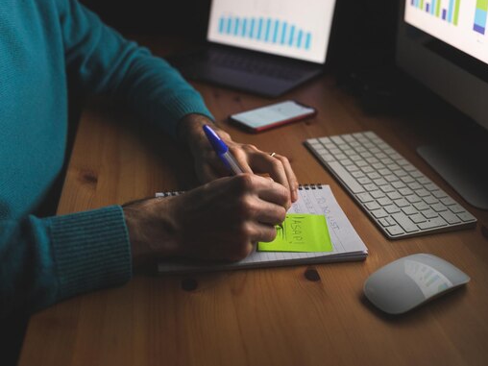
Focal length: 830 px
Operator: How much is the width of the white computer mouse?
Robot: approximately 4.7 cm
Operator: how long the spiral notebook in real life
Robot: approximately 20.0 cm
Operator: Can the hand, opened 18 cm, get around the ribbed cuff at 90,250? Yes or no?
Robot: yes
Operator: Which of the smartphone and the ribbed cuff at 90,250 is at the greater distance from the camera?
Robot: the smartphone
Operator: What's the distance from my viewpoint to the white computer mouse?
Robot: approximately 76.3 cm
